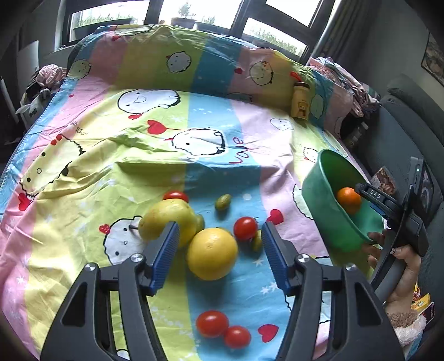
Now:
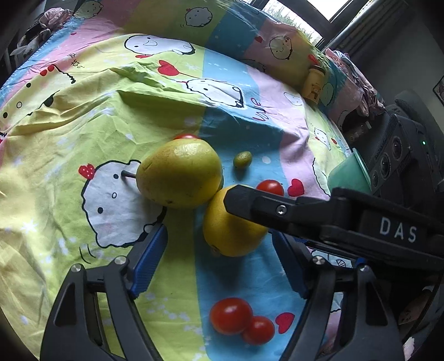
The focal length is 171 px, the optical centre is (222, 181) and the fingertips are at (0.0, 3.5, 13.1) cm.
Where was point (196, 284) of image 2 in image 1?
[187, 300]
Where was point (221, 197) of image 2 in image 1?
[197, 238]
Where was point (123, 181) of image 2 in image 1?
[131, 232]
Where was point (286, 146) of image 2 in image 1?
[266, 180]
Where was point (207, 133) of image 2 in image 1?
[191, 185]
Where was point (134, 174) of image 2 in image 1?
[137, 227]
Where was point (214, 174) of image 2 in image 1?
[188, 224]
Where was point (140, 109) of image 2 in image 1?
[136, 175]
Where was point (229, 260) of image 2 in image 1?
[212, 283]
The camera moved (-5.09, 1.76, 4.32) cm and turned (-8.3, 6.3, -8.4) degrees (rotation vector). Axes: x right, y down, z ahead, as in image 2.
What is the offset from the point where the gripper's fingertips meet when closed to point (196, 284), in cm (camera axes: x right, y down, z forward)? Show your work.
Match in image 1: (187, 300)
Lens distortion: too large to triangulate
Depth ≈ 11.6 cm
Right of the camera ≈ -2.1 cm
Down from the camera ≈ 8.1 cm
Offset = (right, down, depth) − fingertips = (-2.1, 8.1, 11.6) − (0.0, 3.5, 13.1) = (-2.1, 4.6, -1.5) cm
If I closed now, would that point be between the fingertips? no
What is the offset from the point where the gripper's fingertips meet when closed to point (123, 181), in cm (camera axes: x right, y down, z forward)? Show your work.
Match in image 1: (131, 232)
Lens distortion: too large to triangulate
Depth ≈ 12.0 cm
Right of the camera ≈ -7.9 cm
Down from the camera ≈ 0.0 cm
Offset = (right, down, depth) − fingertips = (-7.9, 0.0, 12.0) − (0.0, 3.5, 13.1) = (-7.9, -3.5, -1.1) cm
If I closed now, would that point be between the fingertips? no
